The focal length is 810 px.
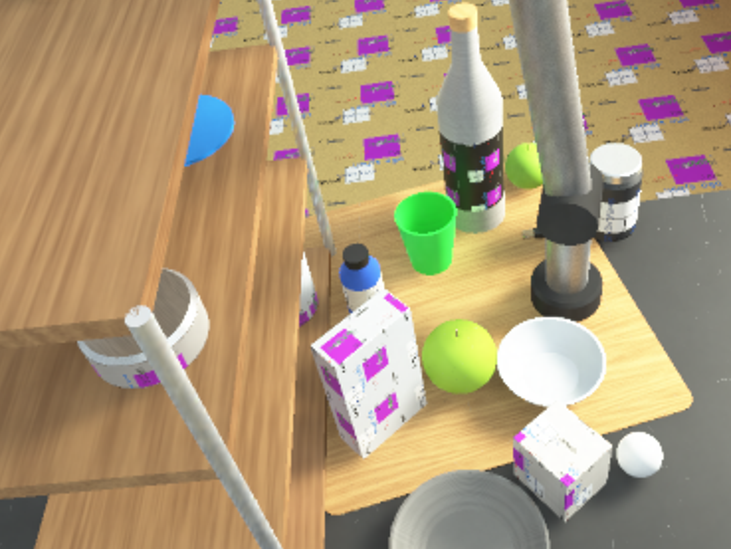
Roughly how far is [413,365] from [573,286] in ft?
0.71

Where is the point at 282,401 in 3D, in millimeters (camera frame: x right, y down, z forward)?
(-73, 111, 714)

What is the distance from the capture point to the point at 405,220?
989 mm

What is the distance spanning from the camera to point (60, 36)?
0.58 metres

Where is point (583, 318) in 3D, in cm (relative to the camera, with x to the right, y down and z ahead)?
(25.0, 5.0, 91.6)

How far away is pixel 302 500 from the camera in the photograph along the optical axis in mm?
817

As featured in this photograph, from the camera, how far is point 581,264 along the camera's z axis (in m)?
0.87

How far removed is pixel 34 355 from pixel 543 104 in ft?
1.54

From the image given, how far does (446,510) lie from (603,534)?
14.9cm

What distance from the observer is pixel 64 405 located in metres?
0.56

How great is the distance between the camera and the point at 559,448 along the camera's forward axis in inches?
29.30

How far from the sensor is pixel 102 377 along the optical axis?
557 mm

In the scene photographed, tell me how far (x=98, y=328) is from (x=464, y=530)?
498 millimetres

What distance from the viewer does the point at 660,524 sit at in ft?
2.50

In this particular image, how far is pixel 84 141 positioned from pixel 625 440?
56.8cm

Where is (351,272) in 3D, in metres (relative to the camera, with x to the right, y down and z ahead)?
(-0.015, -0.003, 0.917)

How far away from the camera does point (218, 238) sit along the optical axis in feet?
2.10
